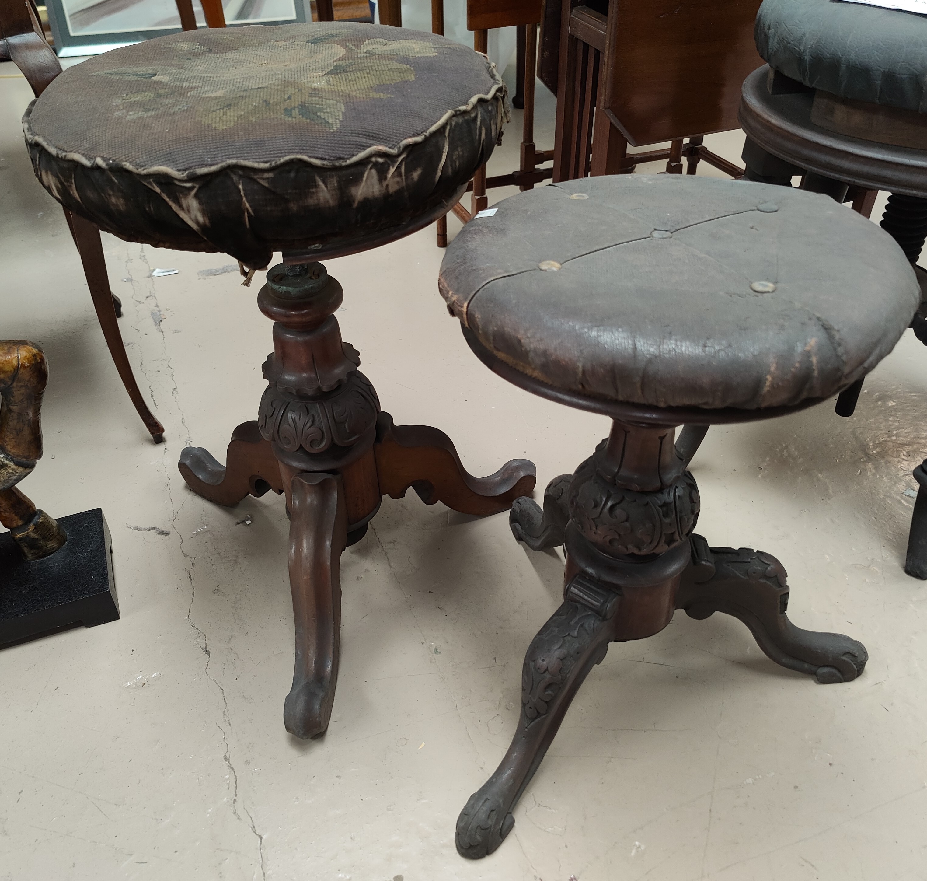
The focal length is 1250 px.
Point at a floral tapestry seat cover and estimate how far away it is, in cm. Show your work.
Pixel: (268, 137)
Edges: (31, 152), (501, 122)
Size in the image = √((501 − 31)² + (152 − 122)²) = 471 px
Actual size ≈ 33.4 cm
Distance from the camera = focal length × actual size / size in the image = 1250 × 33.4 / 471 = 88.6 cm
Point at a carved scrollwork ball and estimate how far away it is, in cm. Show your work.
Pixel: (632, 513)
Edges: (569, 505), (695, 520)
Size in the image = √((695 − 569)² + (520 − 505)²) = 127 px
Actual size ≈ 9.6 cm
Distance from the camera = focal length × actual size / size in the image = 1250 × 9.6 / 127 = 94.5 cm
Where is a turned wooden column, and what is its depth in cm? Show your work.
Pixel: (317, 389)
Edges: (289, 265), (350, 530)
Size in the image = √((350 − 289)² + (530 − 265)²) = 272 px
Actual size ≈ 23.4 cm
Distance from the camera = focal length × actual size / size in the image = 1250 × 23.4 / 272 = 107.5 cm
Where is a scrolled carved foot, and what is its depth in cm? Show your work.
Pixel: (538, 710)
Edges: (469, 858), (600, 585)
Size in the image = √((600 − 469)² + (858 − 585)²) = 303 px
Actual size ≈ 23.6 cm
Distance from the camera = focal length × actual size / size in the image = 1250 × 23.6 / 303 = 97.4 cm
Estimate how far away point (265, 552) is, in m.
1.23
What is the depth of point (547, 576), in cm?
119.5
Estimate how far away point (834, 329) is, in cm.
77.1
